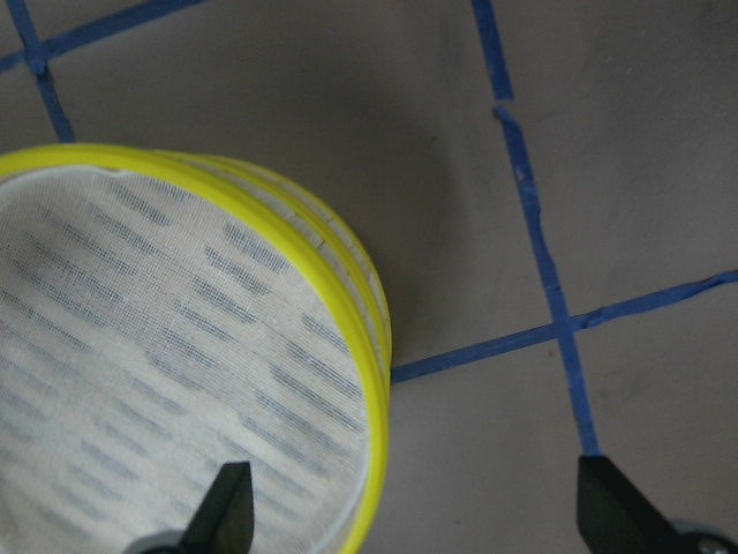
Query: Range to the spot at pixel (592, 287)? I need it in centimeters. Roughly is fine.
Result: About 31 centimeters.
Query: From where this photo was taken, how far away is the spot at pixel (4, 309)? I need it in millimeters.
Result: About 235 millimeters.
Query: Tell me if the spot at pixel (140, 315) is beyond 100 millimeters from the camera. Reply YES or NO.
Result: YES.
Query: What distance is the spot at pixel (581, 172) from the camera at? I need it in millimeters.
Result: About 299 millimeters.
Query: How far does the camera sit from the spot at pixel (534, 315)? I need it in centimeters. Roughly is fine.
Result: About 32 centimeters.
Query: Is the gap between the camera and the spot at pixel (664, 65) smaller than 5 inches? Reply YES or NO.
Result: NO.
